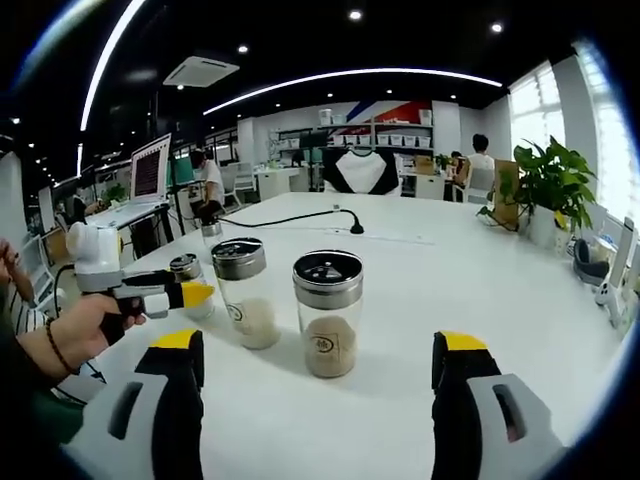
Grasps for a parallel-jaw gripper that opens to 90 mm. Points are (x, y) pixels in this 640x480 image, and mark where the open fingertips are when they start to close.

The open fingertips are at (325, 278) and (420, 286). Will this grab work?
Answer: No

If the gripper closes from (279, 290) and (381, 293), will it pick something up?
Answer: Yes

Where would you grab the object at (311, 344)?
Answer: [[283, 297], [373, 294]]

